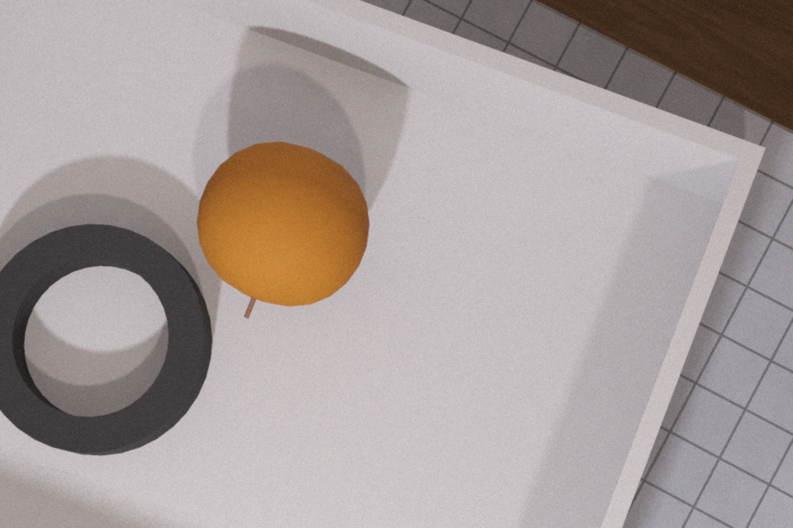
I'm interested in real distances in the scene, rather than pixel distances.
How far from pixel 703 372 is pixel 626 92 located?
0.466ft

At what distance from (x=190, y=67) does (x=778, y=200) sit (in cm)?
29.6

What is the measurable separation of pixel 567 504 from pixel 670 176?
0.538 ft

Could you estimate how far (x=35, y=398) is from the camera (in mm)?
1081

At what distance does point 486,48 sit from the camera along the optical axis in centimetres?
99.2

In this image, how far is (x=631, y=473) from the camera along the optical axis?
0.96 meters

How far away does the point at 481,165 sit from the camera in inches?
43.44

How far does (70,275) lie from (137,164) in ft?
0.21

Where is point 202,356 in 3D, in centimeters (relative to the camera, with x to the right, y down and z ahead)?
(-9.2, 4.4, 107.9)

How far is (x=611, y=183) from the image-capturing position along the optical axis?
3.599 feet

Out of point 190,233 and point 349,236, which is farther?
point 190,233

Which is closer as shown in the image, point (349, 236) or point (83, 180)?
point (349, 236)

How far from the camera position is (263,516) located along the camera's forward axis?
1.09 metres

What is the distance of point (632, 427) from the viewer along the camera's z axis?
3.543 feet

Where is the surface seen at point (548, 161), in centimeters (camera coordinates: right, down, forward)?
(7.4, -5.0, 110.1)

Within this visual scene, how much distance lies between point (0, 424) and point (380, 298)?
196mm

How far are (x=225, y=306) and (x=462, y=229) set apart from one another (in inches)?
4.79

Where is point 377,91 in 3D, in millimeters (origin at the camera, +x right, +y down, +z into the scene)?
(-9, -85, 1113)

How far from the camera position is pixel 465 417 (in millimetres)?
1087

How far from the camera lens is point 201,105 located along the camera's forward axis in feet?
3.67
